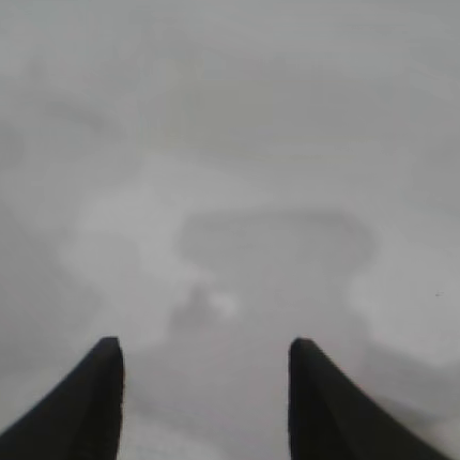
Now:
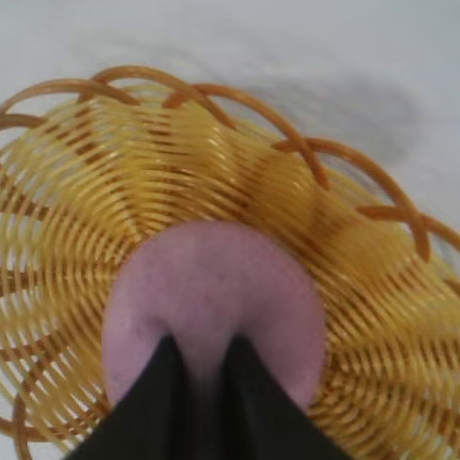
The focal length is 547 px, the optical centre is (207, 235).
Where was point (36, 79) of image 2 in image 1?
out of view
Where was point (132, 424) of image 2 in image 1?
on the gripper
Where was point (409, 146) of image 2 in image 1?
[9, 299]
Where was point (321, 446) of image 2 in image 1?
on the gripper
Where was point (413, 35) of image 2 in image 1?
out of view
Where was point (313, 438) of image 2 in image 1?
on the gripper
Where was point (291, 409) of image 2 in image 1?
on the gripper
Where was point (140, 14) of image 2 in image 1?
out of view
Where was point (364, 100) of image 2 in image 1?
out of view
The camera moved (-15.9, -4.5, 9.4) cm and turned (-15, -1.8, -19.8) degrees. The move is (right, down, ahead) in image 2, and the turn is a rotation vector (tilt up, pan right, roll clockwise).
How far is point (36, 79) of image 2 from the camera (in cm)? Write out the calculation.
Same point in image 1: out of view, so can't triangulate
Depth: about 21.3 cm
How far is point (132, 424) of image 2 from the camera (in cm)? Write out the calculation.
Same point in image 1: it moves with the camera, so can't triangulate
Depth: about 8.5 cm
